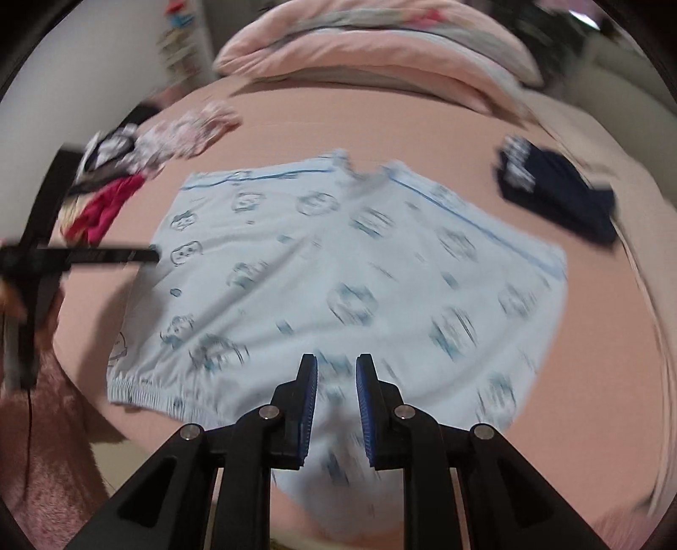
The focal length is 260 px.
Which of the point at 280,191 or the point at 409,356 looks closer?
the point at 409,356

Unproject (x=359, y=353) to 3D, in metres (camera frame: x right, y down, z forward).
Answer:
(0.014, 0.046, 0.186)

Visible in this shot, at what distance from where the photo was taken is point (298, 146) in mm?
374

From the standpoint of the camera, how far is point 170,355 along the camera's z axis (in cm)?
19.5

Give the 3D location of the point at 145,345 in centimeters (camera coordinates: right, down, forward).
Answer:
(-18.7, 5.3, 19.7)

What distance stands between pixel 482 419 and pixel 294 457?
0.153 m

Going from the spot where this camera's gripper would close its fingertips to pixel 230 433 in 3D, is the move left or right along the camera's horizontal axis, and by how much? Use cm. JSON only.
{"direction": "left", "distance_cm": 3.7}

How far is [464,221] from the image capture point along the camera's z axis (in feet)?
0.845

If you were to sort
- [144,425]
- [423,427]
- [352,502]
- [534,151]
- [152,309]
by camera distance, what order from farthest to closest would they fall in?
[534,151] → [152,309] → [144,425] → [352,502] → [423,427]

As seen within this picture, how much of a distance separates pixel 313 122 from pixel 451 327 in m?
0.446

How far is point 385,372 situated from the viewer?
17.7cm

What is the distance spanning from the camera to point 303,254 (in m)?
0.240

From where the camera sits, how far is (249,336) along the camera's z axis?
0.197m

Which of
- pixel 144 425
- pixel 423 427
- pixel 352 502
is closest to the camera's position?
pixel 423 427

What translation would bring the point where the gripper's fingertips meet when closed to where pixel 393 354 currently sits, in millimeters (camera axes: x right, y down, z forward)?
(38, 10, 55)

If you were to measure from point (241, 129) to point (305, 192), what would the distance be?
12.63 inches

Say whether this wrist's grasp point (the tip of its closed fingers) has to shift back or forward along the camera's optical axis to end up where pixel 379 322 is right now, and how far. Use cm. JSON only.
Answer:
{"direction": "forward", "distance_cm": 7.0}

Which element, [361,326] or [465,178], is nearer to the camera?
[361,326]

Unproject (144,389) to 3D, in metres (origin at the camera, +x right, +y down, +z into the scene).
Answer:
(-0.180, 0.091, 0.178)

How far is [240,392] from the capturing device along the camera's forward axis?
17.4 cm

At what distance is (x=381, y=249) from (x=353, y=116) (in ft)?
1.206

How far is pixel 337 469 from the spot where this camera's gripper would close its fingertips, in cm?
8.3

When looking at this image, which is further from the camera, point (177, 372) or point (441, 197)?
point (441, 197)

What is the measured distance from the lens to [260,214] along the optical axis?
277 mm

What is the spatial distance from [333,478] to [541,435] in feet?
0.551

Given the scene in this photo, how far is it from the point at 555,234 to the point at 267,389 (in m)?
0.376

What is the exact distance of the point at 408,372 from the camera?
176mm
